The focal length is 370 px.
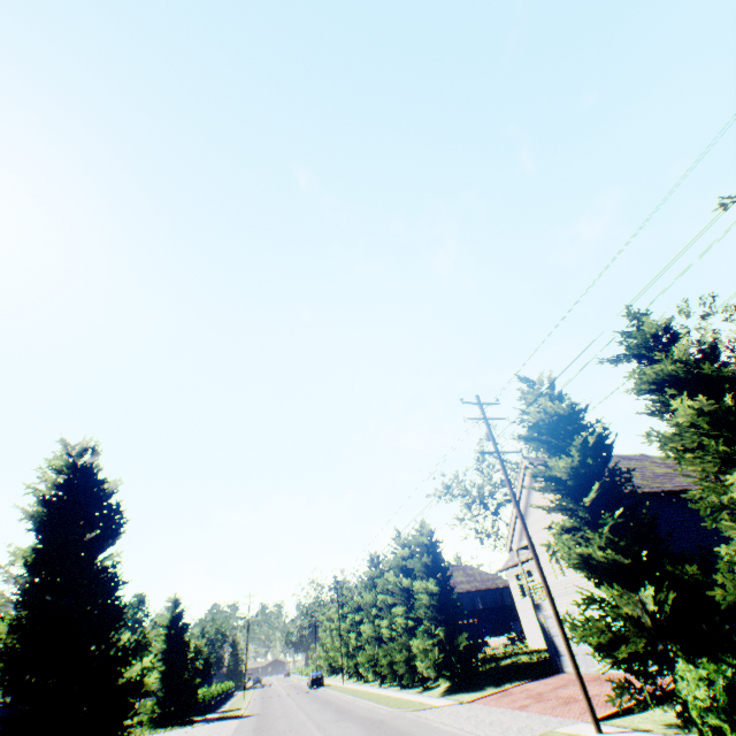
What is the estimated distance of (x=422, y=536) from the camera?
1145 inches

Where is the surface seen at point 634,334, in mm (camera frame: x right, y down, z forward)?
(8964, -1142, 12391)

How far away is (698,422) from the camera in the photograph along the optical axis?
34.2ft

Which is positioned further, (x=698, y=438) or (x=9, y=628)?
(x=9, y=628)

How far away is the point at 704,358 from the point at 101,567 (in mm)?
26057

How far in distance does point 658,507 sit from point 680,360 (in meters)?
12.0

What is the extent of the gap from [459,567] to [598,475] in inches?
2289

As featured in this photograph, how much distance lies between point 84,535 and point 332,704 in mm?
23631

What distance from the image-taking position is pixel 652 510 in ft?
60.1

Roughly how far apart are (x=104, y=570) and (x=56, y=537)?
2806 millimetres

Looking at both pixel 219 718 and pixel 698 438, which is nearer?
pixel 698 438

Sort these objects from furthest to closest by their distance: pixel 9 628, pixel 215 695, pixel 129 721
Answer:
pixel 215 695 → pixel 129 721 → pixel 9 628

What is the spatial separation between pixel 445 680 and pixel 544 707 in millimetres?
12455

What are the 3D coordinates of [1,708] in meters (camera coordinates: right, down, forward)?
(-14.53, 13.53, 14.60)

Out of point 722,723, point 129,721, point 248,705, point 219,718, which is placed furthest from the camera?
point 248,705

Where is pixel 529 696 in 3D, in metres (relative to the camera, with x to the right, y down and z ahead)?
(7.89, 16.03, 17.97)

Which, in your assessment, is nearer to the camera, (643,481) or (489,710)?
(489,710)

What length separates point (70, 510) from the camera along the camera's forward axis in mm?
18484

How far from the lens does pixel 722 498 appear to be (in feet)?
30.4

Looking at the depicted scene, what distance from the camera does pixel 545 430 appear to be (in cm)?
1559

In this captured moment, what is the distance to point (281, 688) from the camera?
60.2 meters

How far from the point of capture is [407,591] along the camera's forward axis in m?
31.9

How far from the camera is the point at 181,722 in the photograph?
3200 centimetres
